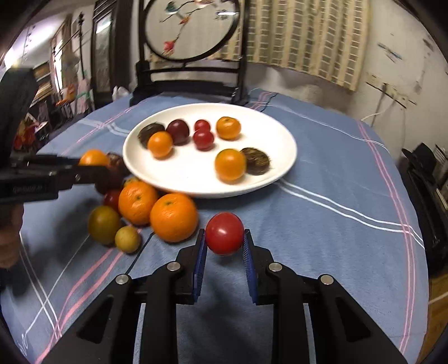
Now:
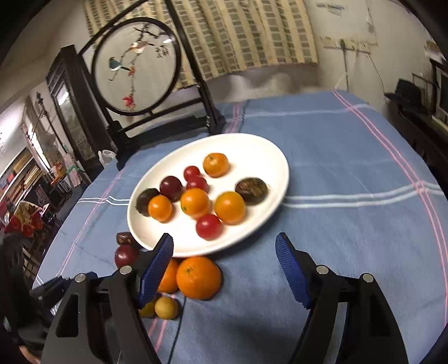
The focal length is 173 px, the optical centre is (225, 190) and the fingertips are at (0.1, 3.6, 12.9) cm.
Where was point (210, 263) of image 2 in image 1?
[192, 206]
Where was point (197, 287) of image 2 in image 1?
[170, 224]
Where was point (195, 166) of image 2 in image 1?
[208, 122]
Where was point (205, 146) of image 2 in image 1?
[224, 110]
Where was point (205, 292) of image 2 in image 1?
[176, 232]
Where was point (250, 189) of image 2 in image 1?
[254, 157]
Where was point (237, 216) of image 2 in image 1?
[233, 176]
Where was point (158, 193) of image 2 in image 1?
[163, 130]
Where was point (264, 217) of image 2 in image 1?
[258, 184]
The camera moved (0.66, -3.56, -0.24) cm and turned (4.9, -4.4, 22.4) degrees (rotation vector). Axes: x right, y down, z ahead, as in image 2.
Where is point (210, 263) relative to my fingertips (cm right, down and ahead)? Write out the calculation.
Same point in image 1: (192, 206)
Lens distortion: too large to triangulate
Depth by eye ≈ 15.3 cm
Right of the camera ≈ -1.4 cm
Down from the camera ≈ 7.0 cm
From the fingertips = (right, down, depth) - fingertips = (-1.4, 7.0, 15.3) - (0.1, 3.6, 12.9) = (-1.5, 3.4, 2.4) cm
Would the fingertips close on that exact spot? no
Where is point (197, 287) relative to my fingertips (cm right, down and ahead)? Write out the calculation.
Same point in image 1: (170, 224)
Lens distortion: too large to triangulate
Depth by eye ≈ 13.6 cm
Right of the camera ≈ -2.5 cm
Down from the camera ≈ 8.8 cm
From the fingertips = (right, down, depth) - fingertips = (-2.5, 8.8, 13.6) - (0.1, 3.6, 12.9) = (-2.6, 5.2, 0.7) cm
Would the fingertips close on that exact spot? no
